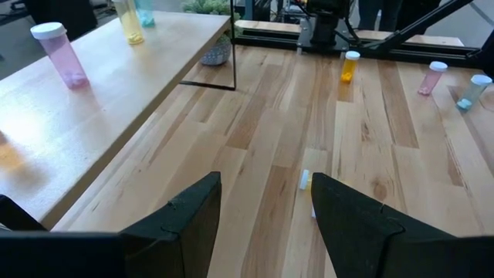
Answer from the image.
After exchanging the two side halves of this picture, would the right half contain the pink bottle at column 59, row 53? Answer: Yes
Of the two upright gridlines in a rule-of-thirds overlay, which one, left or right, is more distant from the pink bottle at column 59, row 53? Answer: Right
